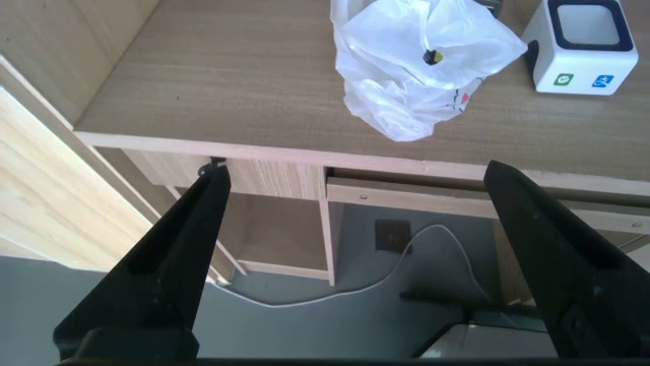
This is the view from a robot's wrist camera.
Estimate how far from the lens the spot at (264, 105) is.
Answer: I'd estimate 16.3 inches.
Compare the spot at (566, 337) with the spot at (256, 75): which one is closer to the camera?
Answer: That's the spot at (566, 337).
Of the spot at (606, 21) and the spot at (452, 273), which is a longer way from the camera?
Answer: Probably the spot at (452, 273).
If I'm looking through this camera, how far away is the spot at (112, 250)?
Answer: About 30.1 inches.
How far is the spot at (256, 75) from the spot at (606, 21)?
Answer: Just about 17.0 inches.
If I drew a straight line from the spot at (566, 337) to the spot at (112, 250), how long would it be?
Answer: I get 34.7 inches.
